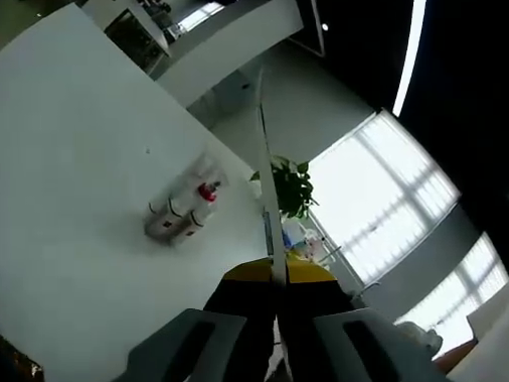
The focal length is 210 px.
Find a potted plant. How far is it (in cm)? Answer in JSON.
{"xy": [293, 186], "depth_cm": 119.1}
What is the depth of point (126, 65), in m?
0.625
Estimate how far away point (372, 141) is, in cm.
271.8
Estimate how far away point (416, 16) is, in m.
1.113
